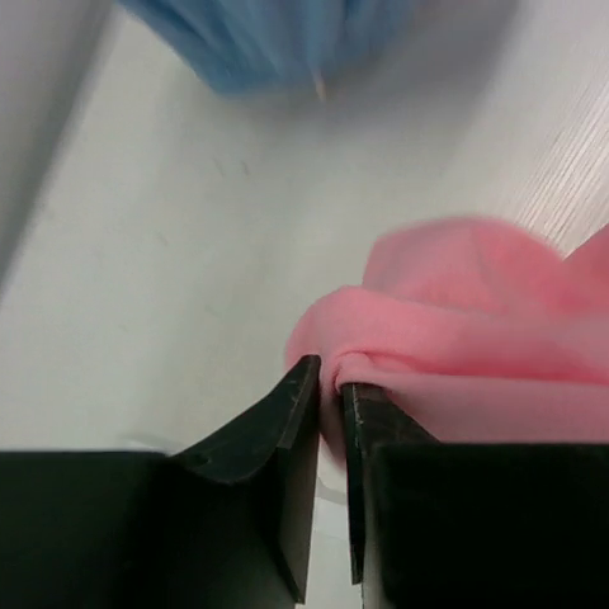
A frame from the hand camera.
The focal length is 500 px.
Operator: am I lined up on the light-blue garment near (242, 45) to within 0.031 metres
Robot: Nope.
